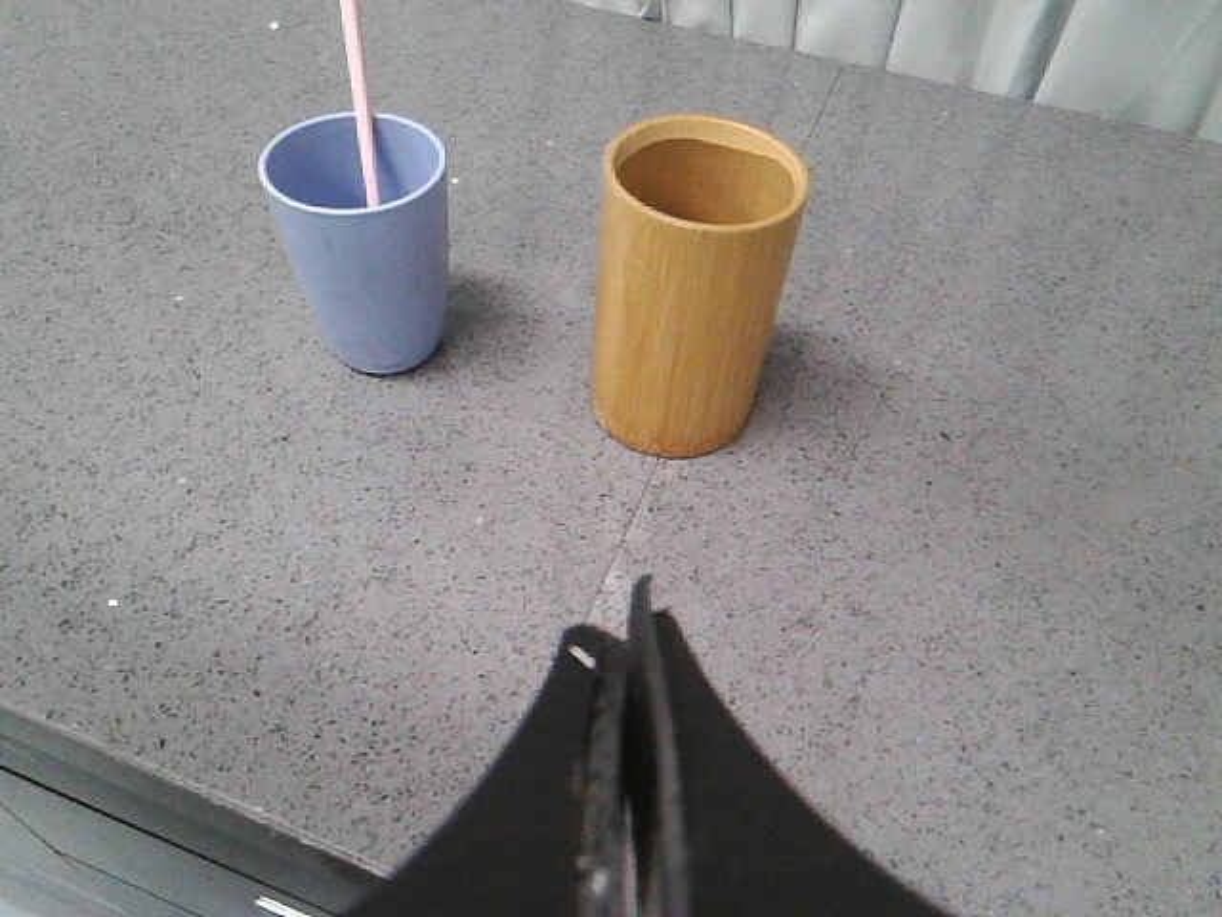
**Question:** Is the blue cup at pixel (371, 266) more than 0.034m wide, edge to edge? Reply YES or NO.
**Answer:** YES.

**Question:** will need to grip the bamboo holder at pixel (707, 195), how wide is it
Roughly is fine.
**Answer:** 0.07m.

**Question:** Please give distance of the blue cup at pixel (371, 266) from the bamboo holder at pixel (707, 195). Roughly is fine.
**Answer:** 0.15m.

**Question:** Say which is physically larger, the bamboo holder at pixel (707, 195) or the blue cup at pixel (371, 266).
**Answer:** The bamboo holder.

